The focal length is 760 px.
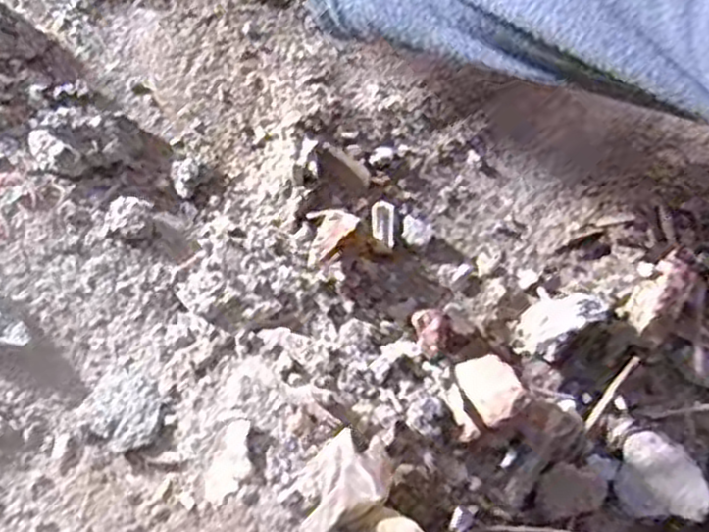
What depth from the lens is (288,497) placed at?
0.39 metres

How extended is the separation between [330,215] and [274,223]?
0.04 meters

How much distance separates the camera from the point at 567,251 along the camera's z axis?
20.89 inches

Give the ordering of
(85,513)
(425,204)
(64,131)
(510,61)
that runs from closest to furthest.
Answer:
(510,61), (85,513), (64,131), (425,204)

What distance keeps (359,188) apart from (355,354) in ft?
0.38

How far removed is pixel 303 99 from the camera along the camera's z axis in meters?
0.52

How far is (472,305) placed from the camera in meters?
0.51

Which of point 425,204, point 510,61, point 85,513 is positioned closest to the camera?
point 510,61

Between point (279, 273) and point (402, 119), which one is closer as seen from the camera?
point (279, 273)

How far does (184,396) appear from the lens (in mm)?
430

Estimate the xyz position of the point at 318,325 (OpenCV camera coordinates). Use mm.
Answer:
(-25, 36, 473)

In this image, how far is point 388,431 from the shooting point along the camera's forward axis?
43.4 centimetres

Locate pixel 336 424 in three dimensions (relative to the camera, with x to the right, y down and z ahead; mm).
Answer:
(-12, 85, 418)

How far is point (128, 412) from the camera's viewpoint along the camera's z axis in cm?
42.6

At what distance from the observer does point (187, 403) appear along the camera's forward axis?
42.6 centimetres

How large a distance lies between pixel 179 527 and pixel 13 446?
4.62 inches

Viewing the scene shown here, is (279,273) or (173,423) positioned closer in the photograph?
(173,423)

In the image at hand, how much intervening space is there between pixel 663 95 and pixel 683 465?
0.29m

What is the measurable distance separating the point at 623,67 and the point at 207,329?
0.26 m

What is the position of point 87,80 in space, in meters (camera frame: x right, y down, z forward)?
(-0.186, -0.128, 0.496)

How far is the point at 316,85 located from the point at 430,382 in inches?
8.31

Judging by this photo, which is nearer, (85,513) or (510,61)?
(510,61)

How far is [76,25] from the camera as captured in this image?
1.657 ft
